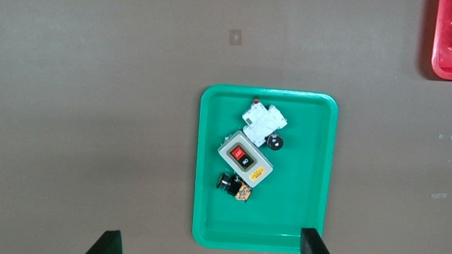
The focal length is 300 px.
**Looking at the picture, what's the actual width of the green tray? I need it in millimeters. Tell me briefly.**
Best guess: 262mm.

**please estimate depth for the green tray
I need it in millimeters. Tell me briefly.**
The camera is 630mm from the green tray.

